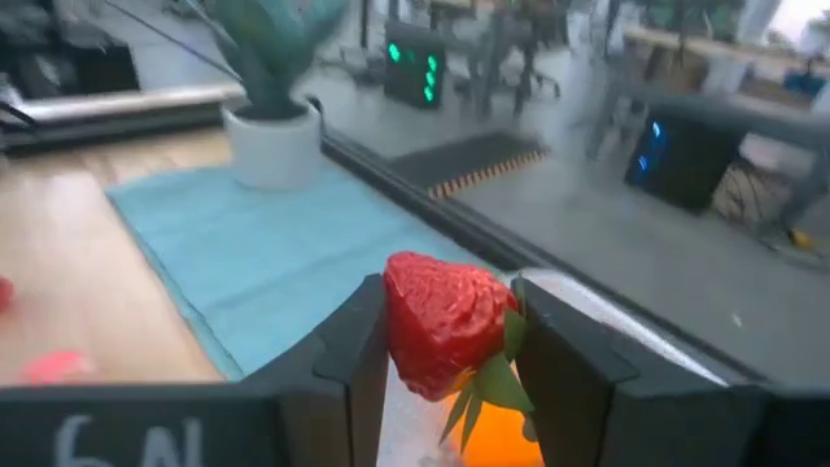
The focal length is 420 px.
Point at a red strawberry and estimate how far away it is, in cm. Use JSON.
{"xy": [448, 299], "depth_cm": 9.1}
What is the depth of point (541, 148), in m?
2.96
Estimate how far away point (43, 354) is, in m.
0.26
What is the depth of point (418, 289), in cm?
9.3
